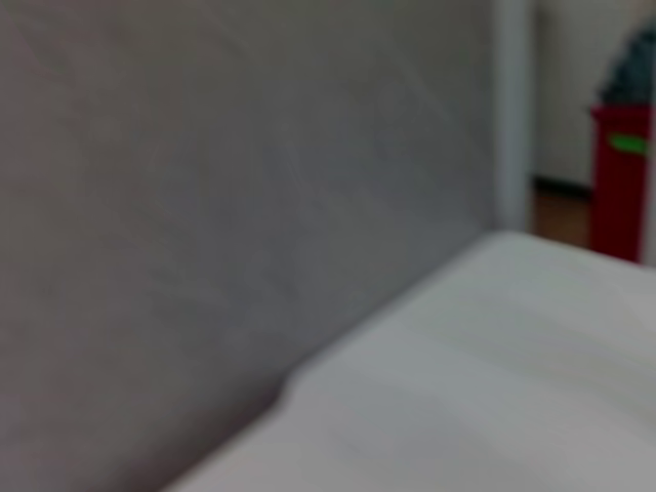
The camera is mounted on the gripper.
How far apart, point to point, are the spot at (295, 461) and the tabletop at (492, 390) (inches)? 7.0 in
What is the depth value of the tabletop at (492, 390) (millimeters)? 537 mm
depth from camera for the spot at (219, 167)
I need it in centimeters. 49.6 cm
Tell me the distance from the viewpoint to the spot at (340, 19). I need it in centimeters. 53.5 cm
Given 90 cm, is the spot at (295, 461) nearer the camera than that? yes
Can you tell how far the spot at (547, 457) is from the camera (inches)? 18.5 in
